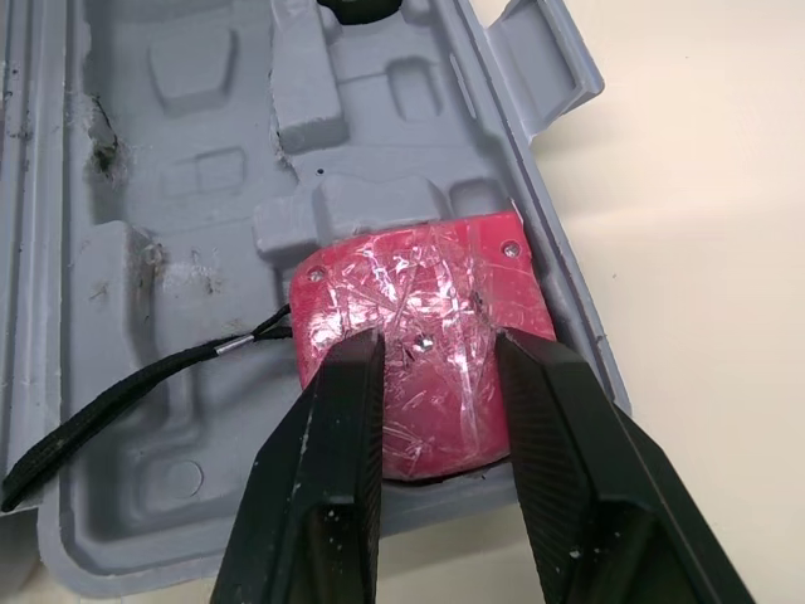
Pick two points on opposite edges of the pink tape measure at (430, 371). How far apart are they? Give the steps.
Actual span ≈ 5.5 cm
Opposite edges: (402, 228), (450, 473)
Span in the image = √((450 − 402)² + (473 − 228)²) = 250 px
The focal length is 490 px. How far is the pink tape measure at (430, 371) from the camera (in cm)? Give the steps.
Distance from the camera = focal length × actual span / span in the image = 490 × 5.5 / 250 = 10.8 cm
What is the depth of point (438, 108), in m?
0.146
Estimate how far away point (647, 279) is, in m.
0.136
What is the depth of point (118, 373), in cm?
10.8
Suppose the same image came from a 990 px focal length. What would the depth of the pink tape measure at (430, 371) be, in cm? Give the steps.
Distance from the camera = focal length × actual span / span in the image = 990 × 5.5 / 250 = 21.8 cm
